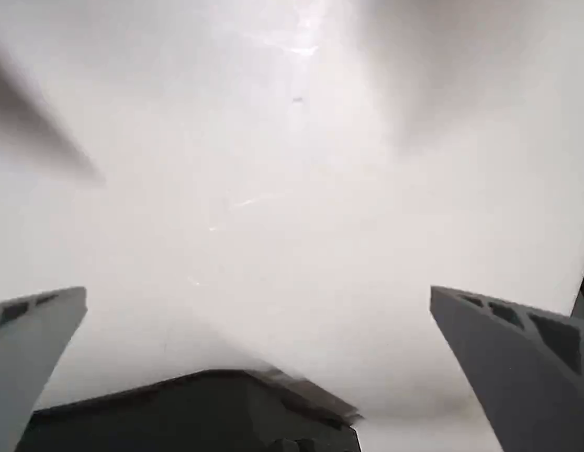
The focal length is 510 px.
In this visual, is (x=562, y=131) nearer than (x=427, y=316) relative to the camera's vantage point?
Yes

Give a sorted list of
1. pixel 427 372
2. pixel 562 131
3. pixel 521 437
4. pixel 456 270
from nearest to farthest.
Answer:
pixel 521 437, pixel 562 131, pixel 456 270, pixel 427 372

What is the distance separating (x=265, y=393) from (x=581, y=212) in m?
0.208

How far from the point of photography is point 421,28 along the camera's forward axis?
0.374 feet

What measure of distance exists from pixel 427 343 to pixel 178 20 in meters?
0.263

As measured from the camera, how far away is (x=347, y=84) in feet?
0.411

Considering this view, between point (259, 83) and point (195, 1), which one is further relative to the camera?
point (259, 83)

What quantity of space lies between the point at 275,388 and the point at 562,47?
0.277m

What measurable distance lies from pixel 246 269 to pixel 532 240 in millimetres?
123

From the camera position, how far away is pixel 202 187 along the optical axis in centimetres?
15.0

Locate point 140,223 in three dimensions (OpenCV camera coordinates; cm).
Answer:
(-4.9, 0.0, 16.2)

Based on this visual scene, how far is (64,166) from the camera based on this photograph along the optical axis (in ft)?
0.437

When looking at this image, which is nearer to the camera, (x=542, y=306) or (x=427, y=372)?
(x=542, y=306)

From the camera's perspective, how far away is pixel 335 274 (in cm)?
21.4

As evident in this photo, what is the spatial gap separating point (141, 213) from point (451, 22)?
0.344ft

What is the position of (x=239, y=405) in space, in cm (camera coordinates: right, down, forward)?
(-2.9, 10.2, 29.1)

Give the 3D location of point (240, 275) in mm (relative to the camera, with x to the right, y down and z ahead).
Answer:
(-20, 20, 203)

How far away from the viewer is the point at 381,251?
20.3 cm

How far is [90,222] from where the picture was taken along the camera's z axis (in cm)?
15.7

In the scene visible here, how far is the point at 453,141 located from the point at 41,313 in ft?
0.393

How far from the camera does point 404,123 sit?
0.141m

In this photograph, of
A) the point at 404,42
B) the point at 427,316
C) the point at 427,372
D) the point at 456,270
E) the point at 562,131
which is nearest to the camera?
the point at 404,42

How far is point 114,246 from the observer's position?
0.170 metres
